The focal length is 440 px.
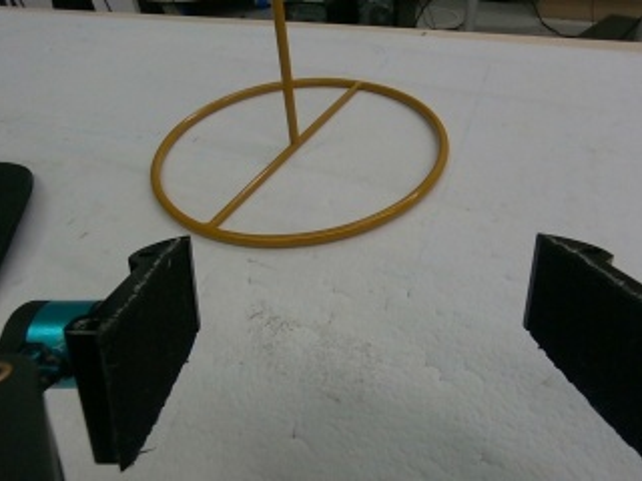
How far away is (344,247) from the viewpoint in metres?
0.180

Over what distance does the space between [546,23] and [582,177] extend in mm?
2329

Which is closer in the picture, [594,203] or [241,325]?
[241,325]

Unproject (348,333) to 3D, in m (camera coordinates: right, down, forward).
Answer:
(0.009, 0.032, 0.150)

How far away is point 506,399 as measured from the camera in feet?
0.423

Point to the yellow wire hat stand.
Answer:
(299,163)

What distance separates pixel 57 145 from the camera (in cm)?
26.6

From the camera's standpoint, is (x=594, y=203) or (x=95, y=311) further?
(x=594, y=203)

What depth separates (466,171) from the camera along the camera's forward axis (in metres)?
0.211

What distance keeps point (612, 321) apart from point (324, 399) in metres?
0.083

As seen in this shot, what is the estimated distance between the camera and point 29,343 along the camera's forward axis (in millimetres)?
69

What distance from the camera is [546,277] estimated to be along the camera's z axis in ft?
0.312

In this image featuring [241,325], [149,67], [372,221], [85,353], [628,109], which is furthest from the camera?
[149,67]

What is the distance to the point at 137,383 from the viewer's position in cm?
7.2

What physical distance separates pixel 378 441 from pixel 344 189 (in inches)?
4.64

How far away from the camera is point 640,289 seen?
0.074 m

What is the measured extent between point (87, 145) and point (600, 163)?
28.2 cm

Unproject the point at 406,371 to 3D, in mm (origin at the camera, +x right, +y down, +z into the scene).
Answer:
(27, 42, 138)
